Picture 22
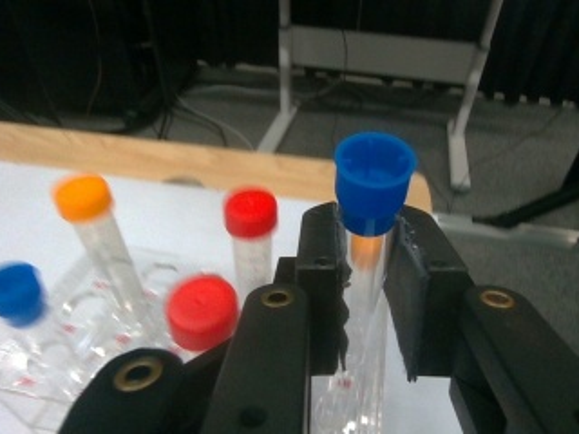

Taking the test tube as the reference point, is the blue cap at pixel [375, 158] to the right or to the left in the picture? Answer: right
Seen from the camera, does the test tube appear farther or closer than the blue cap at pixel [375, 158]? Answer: farther
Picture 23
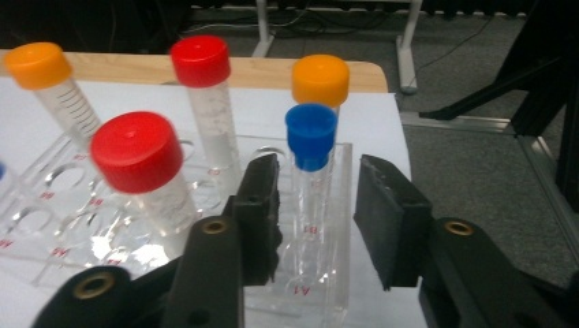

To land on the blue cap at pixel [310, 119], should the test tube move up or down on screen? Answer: down
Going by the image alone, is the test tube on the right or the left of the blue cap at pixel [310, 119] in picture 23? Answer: left
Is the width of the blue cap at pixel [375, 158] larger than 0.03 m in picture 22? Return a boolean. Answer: False
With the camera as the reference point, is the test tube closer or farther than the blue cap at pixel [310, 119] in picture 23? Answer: farther
